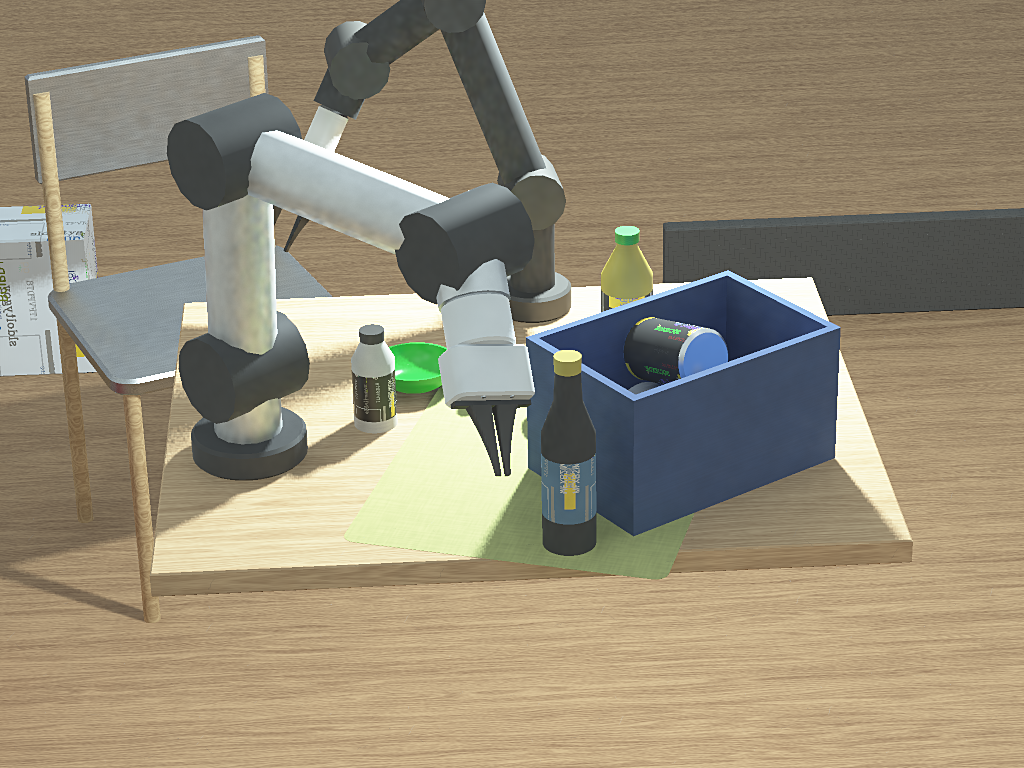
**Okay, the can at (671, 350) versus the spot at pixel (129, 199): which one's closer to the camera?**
The can at (671, 350)

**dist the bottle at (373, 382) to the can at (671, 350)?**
0.37 meters

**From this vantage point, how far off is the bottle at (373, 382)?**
3.15 meters

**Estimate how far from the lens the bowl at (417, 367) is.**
3.32 meters

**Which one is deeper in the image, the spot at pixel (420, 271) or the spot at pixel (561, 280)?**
The spot at pixel (561, 280)

